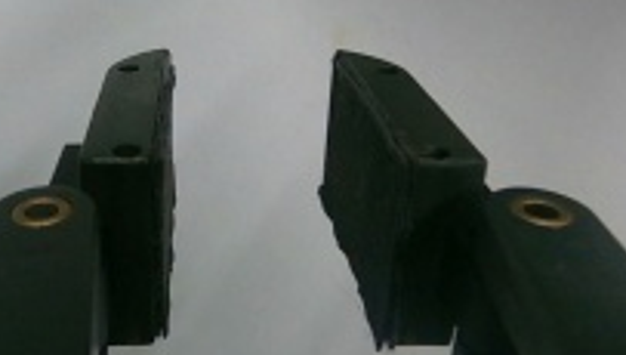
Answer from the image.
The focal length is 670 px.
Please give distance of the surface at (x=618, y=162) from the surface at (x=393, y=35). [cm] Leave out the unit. 6.7
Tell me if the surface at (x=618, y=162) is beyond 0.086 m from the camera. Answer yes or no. Yes
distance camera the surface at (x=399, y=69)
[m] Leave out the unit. 0.109
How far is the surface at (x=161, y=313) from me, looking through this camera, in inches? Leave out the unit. 3.5
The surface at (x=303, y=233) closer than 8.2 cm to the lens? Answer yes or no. No
